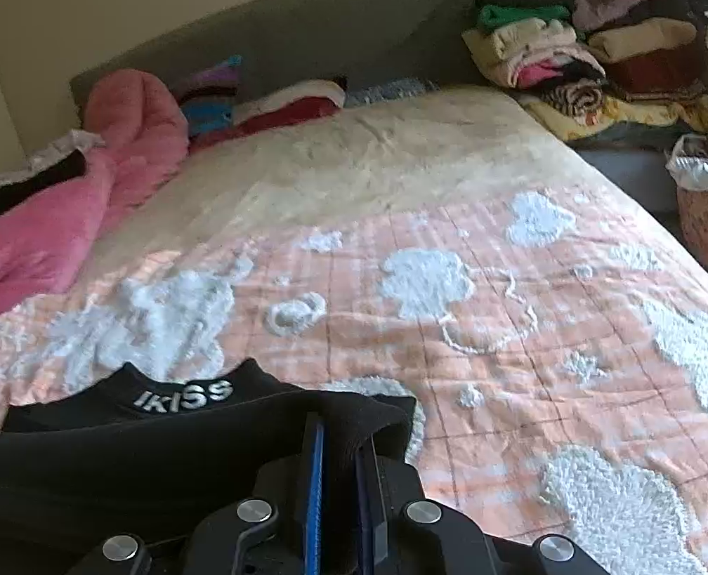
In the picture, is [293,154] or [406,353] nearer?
[406,353]

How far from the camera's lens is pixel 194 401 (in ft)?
1.044

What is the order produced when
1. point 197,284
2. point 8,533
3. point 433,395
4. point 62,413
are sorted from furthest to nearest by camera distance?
point 197,284 > point 62,413 > point 433,395 > point 8,533

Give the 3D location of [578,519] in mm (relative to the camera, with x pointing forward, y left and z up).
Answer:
(187, -124, -123)

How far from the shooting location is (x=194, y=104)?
5.320 feet

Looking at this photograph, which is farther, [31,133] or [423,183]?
[31,133]

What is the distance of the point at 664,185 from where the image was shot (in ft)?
3.766

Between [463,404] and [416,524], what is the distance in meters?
0.223

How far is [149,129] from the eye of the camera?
1.491m

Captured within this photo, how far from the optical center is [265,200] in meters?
0.797

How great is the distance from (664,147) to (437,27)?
3.413ft

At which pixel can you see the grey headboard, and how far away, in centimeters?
(327, 33), 165.5 centimeters

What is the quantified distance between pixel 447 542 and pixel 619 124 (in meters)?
1.525

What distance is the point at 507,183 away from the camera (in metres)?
0.624

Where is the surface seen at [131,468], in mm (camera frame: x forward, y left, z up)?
(151, 93, -74)

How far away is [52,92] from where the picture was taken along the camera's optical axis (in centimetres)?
196.7

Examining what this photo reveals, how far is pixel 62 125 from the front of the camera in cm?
207.1

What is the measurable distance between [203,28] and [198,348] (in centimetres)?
191.8
